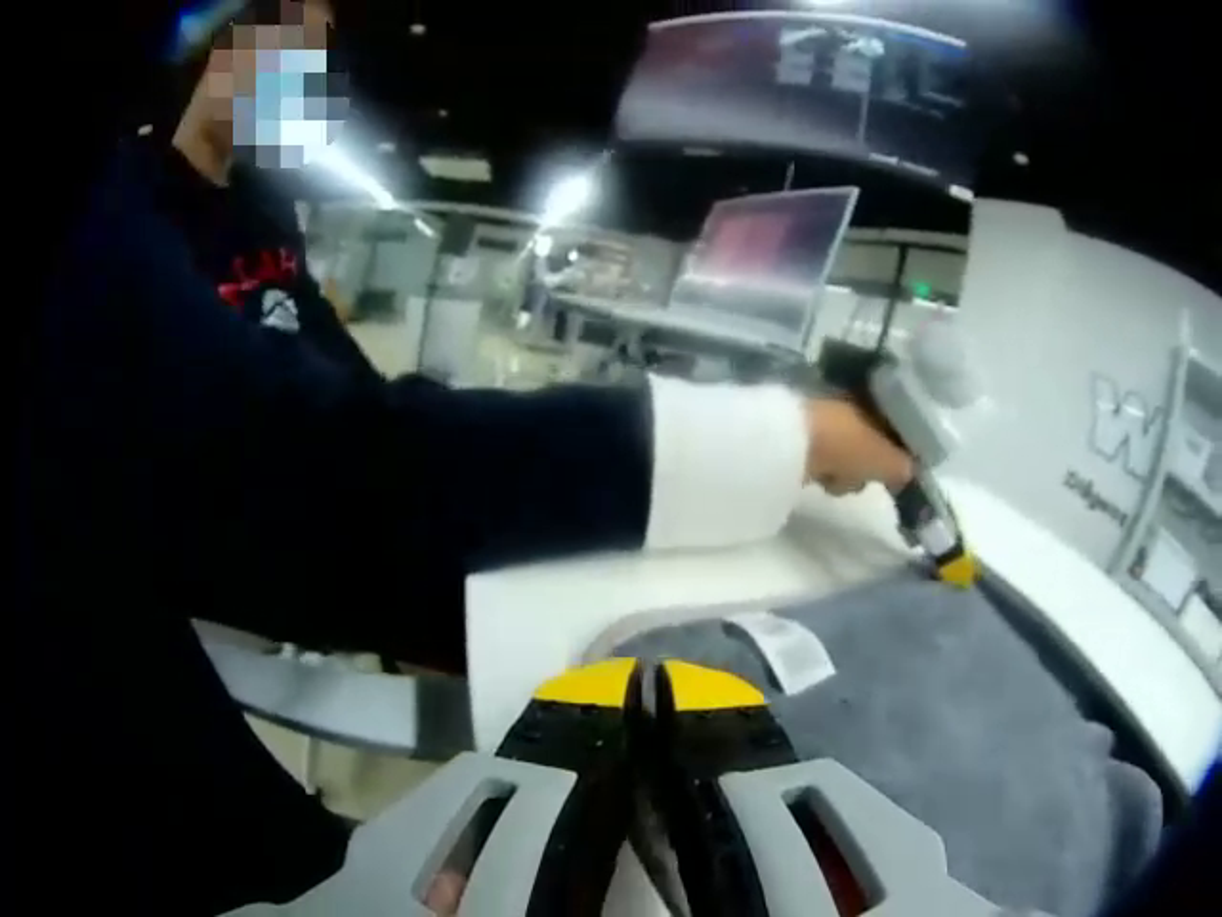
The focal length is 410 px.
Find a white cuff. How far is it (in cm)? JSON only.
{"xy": [728, 440], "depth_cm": 19.6}
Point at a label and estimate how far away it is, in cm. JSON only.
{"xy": [795, 654], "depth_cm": 14.9}
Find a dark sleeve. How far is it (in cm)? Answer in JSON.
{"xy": [485, 478], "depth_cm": 16.7}
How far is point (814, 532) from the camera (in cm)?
29.5
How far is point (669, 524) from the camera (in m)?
0.200
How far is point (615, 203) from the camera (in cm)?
375.5
